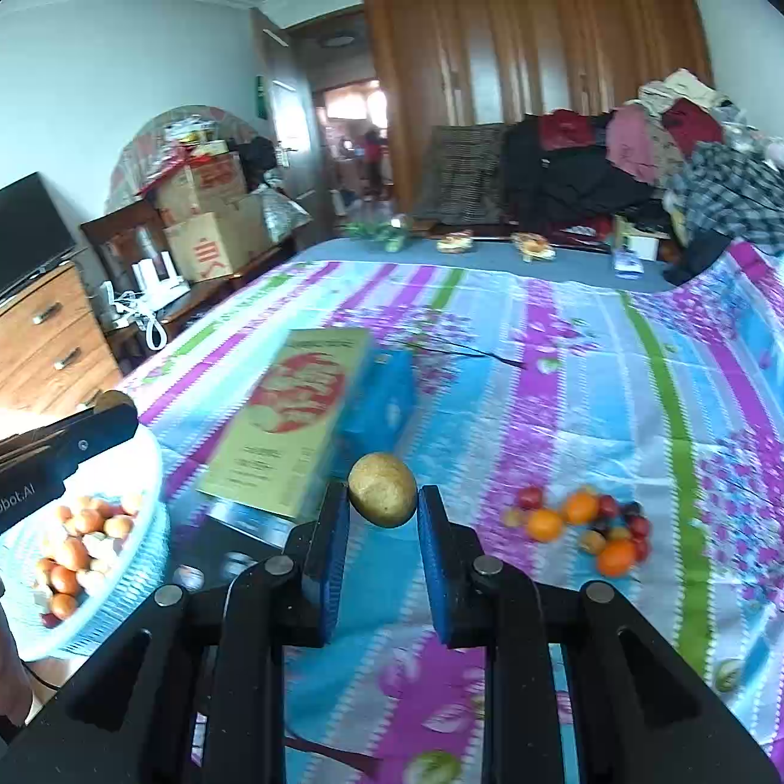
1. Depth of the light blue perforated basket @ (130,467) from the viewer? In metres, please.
0.406 m
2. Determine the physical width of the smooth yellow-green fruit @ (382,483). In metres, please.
0.021 m
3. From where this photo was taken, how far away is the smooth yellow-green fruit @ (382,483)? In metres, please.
0.112 m
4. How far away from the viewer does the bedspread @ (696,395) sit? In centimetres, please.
45.9 cm
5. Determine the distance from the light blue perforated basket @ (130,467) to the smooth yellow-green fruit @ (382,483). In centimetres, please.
45.0 cm
